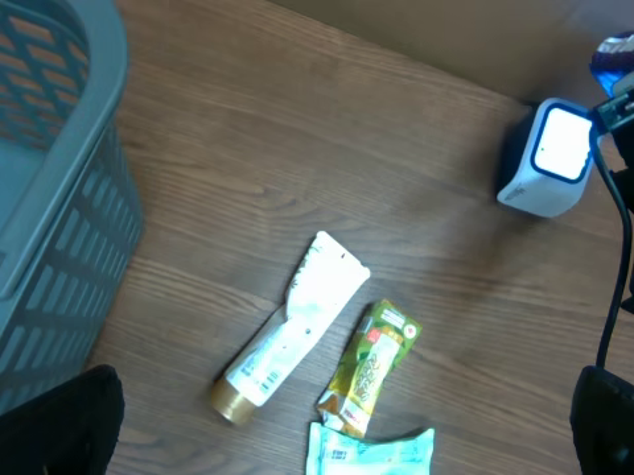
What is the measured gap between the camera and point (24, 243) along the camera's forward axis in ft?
0.633

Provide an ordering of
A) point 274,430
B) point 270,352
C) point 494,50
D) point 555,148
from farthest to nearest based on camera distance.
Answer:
point 494,50 → point 555,148 → point 274,430 → point 270,352

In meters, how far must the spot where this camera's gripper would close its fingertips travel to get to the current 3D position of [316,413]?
0.391

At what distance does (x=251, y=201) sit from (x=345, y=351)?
201 mm

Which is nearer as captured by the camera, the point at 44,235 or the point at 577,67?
the point at 44,235

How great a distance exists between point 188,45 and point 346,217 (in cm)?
29.1

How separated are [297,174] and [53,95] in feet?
0.839

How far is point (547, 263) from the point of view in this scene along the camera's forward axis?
1.761ft

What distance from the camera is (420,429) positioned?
0.465m

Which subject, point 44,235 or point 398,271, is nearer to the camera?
point 44,235

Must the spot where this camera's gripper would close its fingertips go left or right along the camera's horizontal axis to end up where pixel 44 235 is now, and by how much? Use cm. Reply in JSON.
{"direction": "left", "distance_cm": 12.7}

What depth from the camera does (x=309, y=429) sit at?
449mm

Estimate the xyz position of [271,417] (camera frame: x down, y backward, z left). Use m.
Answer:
(0.187, -0.447, 0.047)

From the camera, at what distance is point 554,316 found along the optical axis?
1.706ft

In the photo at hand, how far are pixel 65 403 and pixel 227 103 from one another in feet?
1.618

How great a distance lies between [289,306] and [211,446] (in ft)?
0.525

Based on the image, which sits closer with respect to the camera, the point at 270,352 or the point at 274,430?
the point at 270,352

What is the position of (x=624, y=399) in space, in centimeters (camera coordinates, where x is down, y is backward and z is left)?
(2.8, -7.1, -5.4)

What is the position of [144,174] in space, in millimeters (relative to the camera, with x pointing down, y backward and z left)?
(-70, -492, 193)

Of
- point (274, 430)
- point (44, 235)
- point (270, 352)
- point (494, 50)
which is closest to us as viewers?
point (44, 235)

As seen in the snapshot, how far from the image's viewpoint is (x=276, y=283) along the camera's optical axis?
0.483 meters

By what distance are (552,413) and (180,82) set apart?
1.952 ft

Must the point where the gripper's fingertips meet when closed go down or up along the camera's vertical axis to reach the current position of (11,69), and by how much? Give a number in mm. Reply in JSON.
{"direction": "up", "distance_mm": 154}

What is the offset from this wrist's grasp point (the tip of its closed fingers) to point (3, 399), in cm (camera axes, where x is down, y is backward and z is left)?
(5.8, -15.6, 18.2)

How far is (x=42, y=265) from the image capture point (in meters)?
0.240

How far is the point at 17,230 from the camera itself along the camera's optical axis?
0.194m

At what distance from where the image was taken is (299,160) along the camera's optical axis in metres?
0.523
